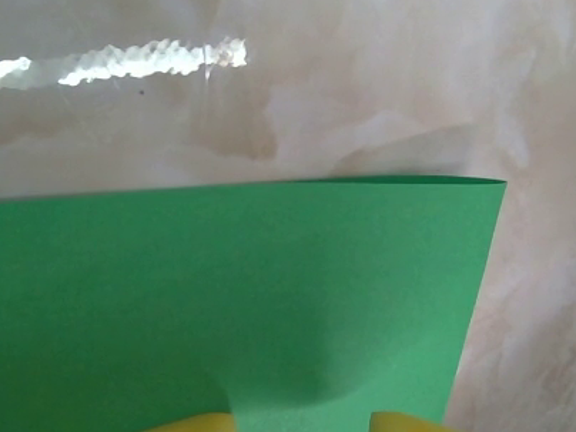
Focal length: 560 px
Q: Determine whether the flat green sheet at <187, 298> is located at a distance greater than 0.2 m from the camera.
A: No.
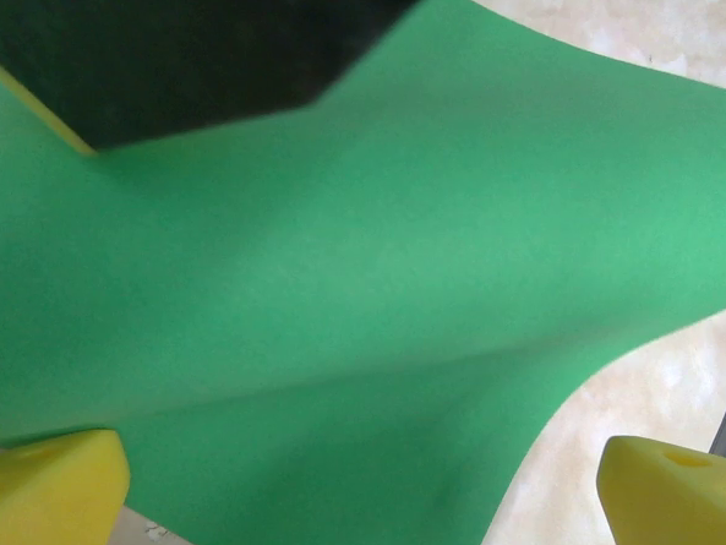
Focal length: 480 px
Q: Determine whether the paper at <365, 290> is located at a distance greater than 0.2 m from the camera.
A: No.
